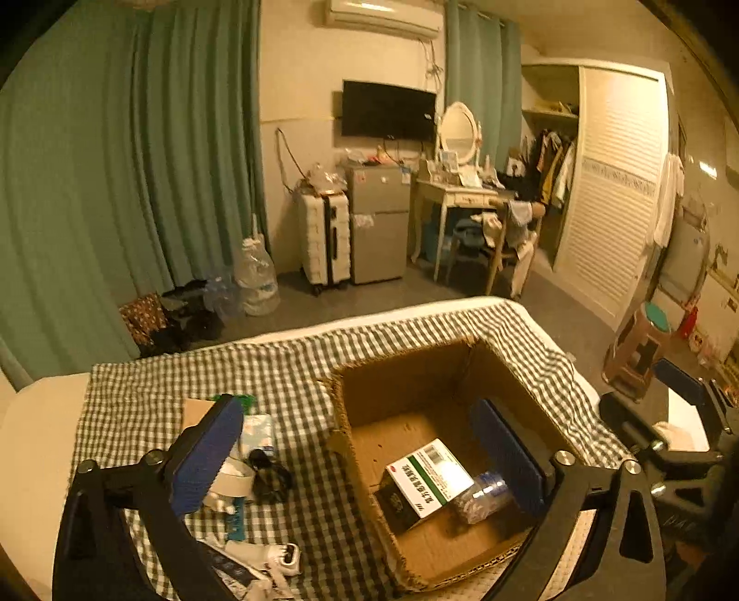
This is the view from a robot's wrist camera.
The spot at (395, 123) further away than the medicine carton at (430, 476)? Yes.
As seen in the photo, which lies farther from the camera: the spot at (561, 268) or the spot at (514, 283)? spot at (561, 268)
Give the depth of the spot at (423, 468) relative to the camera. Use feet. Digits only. 1
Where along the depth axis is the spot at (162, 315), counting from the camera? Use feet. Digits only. 5
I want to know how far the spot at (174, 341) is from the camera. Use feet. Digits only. 4
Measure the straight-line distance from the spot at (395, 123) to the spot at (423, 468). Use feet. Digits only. 7
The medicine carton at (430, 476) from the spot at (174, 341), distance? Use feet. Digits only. 5
